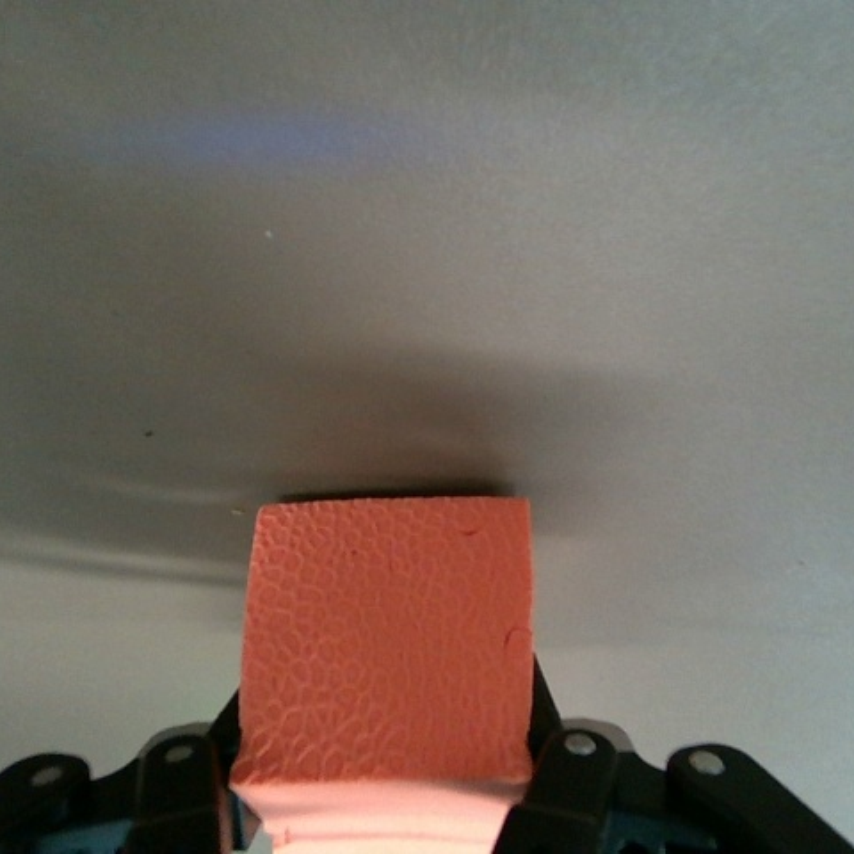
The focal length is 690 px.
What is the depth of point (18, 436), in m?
0.139
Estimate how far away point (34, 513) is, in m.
0.157
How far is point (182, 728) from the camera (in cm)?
12.8
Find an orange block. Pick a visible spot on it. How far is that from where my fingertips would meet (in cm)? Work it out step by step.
Where the fingertips would meet: at (398, 680), depth ≈ 16.4 cm
Orange block: at (390, 657), depth ≈ 12.4 cm
Forward = object depth − fingertip depth = 12.4 − 16.4 = -4.0 cm
Right of the fingertips ≈ 0.1 cm
Down from the fingertips ≈ -1.9 cm
Straight-line distance = √(forward² + right² + down²) = √((-4.0)² + 0.1² + (-1.9)²) = 4.4 cm
